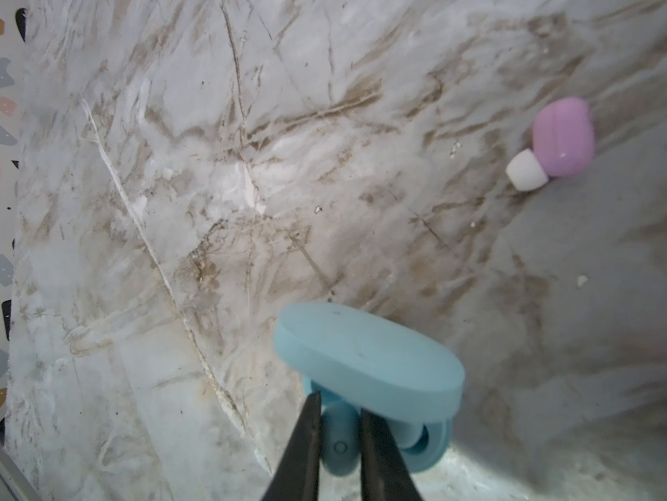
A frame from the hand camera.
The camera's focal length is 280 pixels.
Question: What is the distance between the camera and the point at (653,440)?
Answer: 3.1 inches.

Question: Can you tell how far the point at (593,416) is from the camera?
Answer: 3.4 inches.

Question: Please tell me the depth of the point at (79,418) as seen from the camera.
Answer: 10.0 inches.

Question: How distant is the point at (187,35) from the point at (79,418)?
Answer: 12.0 inches.

Question: Please report the distance between the lens and the point at (187,35).
Answer: 7.3 inches.

Question: Which is the more faraway one, the point at (215,53) or the point at (580,105)?
Answer: The point at (215,53).

